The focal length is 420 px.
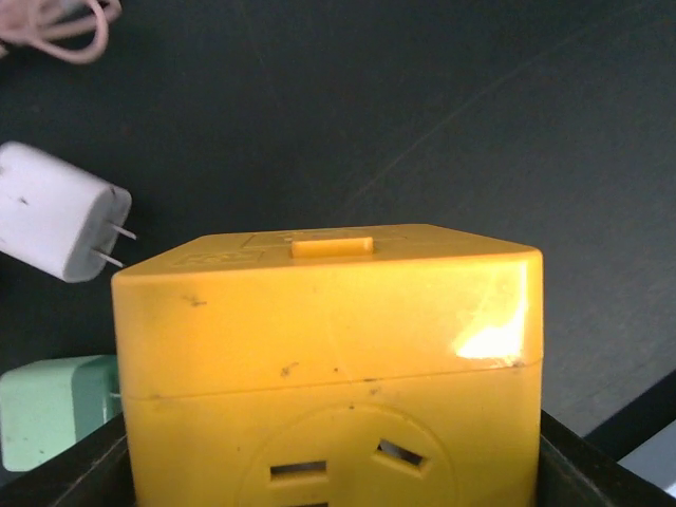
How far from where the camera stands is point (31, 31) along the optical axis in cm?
16.5

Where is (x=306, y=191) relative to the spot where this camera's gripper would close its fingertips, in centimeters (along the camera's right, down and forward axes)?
(-1.5, -6.1, 8.5)

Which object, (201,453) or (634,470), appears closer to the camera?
(201,453)

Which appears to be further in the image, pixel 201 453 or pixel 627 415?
pixel 627 415

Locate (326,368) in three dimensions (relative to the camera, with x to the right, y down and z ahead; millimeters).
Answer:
(-2, 15, 55)

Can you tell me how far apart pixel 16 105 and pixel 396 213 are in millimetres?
176

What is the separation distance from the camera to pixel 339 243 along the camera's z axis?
0.216ft

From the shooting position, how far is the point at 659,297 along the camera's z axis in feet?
0.587

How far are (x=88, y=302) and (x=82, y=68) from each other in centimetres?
10.4

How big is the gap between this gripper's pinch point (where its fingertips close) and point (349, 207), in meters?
0.101

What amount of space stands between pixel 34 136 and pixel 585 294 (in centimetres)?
25.4

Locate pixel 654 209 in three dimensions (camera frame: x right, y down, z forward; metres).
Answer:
(0.137, -0.020, 0.178)

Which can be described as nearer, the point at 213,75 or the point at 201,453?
the point at 201,453

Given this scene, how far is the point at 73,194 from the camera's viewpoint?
0.156 m

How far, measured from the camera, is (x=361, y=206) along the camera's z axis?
0.181 meters

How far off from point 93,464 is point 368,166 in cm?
14.8

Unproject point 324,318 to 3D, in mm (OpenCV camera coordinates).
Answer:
(-2, 8, 54)

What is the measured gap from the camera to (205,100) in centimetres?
18.1

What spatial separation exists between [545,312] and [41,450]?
213 mm

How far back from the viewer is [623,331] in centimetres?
18.0

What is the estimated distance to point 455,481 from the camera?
0.055 meters

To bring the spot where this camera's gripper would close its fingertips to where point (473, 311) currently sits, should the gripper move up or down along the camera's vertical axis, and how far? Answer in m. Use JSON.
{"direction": "up", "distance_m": 0.026}

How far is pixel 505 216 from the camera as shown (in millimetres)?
179

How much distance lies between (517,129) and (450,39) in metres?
0.048

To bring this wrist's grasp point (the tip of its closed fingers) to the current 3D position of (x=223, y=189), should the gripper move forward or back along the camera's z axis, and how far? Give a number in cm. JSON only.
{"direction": "forward", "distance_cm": 8.6}
